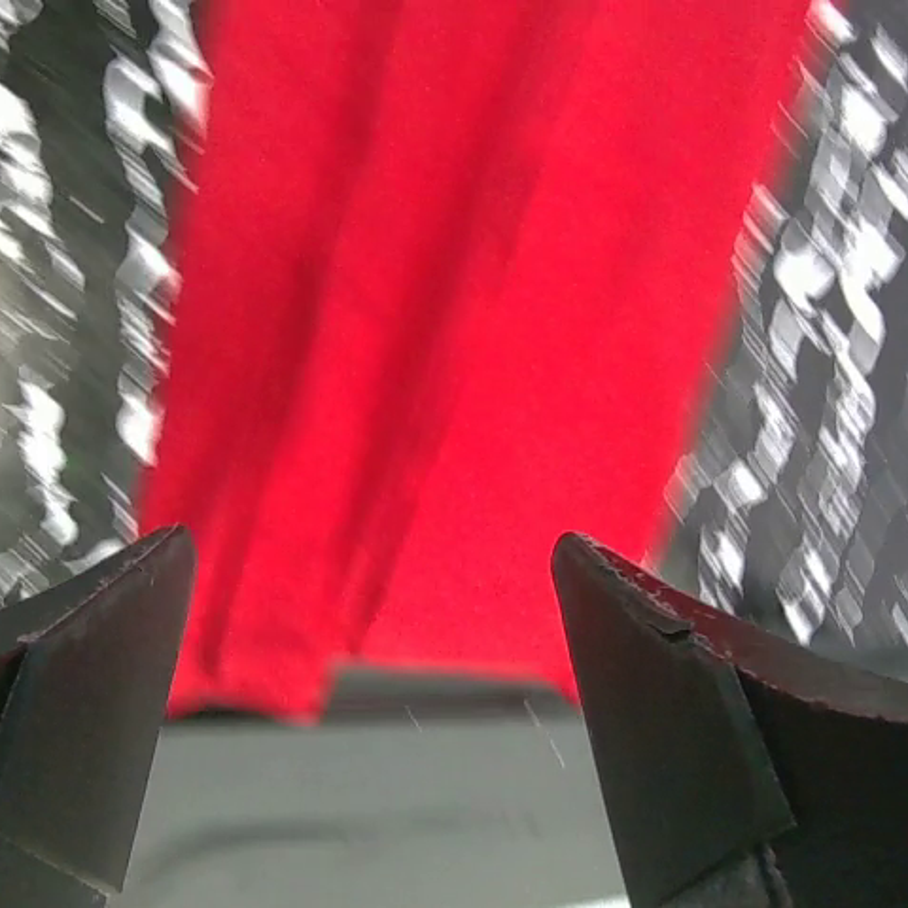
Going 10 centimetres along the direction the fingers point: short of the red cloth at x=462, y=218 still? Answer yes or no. yes
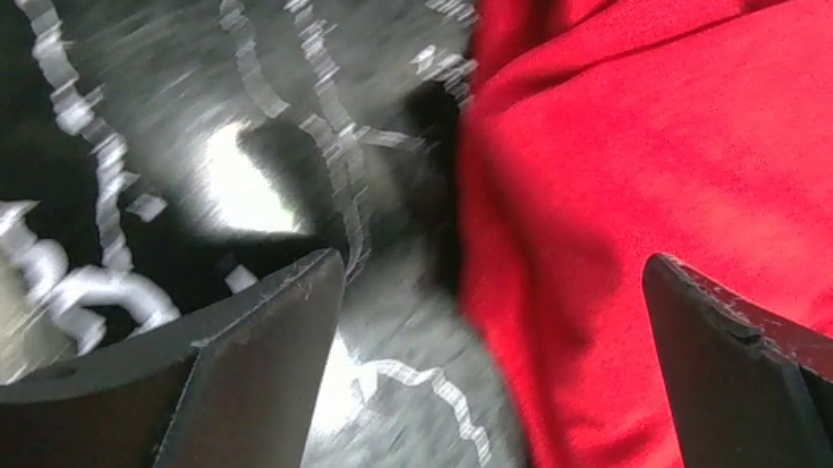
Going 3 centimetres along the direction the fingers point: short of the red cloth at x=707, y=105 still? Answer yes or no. yes
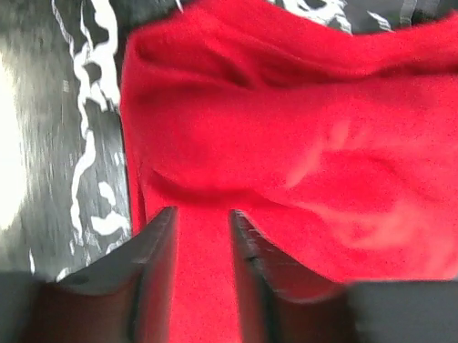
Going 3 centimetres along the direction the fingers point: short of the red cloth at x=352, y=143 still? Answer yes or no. yes
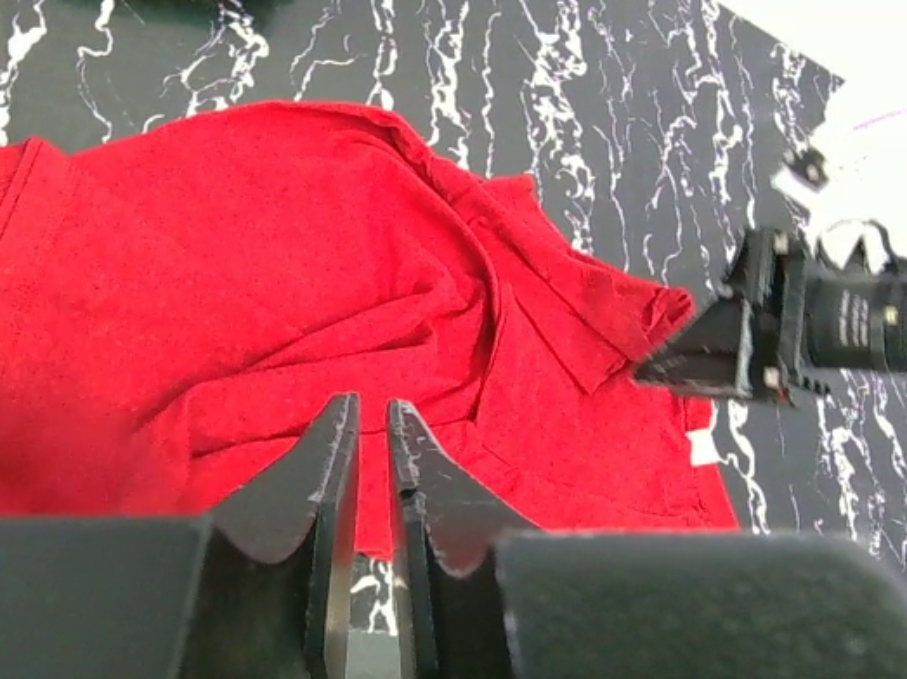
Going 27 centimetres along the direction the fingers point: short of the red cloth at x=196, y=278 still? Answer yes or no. no
